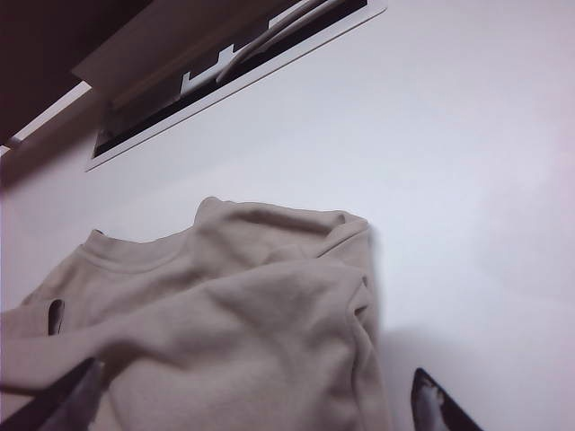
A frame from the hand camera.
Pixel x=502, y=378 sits 16.3 cm from the camera.
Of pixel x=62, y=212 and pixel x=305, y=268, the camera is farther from pixel x=62, y=212.
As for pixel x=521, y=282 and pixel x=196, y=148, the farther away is pixel x=196, y=148.
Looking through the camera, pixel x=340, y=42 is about 29.2 cm away.
